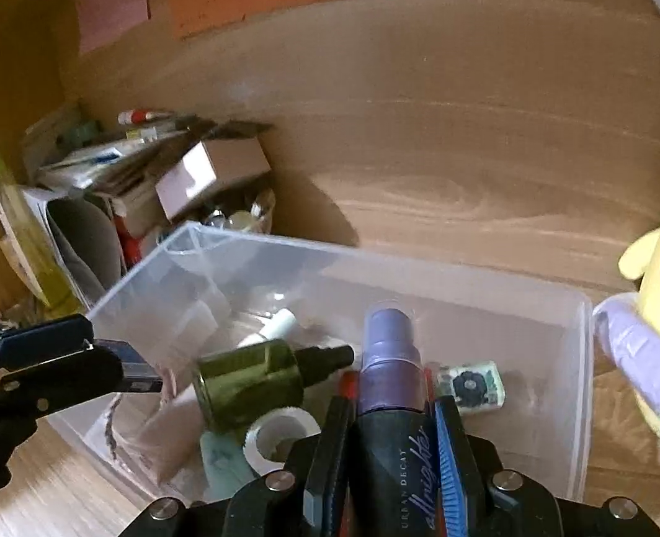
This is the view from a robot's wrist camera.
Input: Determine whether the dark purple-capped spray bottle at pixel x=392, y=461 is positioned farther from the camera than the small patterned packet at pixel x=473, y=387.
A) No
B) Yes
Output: A
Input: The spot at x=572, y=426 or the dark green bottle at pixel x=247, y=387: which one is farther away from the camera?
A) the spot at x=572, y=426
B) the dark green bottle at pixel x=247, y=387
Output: B
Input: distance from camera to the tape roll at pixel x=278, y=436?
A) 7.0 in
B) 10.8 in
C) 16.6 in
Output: A
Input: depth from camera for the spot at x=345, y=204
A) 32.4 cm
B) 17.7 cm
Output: A
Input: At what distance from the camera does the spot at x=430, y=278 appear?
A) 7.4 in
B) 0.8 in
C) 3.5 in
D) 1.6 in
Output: A
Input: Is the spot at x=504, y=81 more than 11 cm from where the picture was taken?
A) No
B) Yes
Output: B
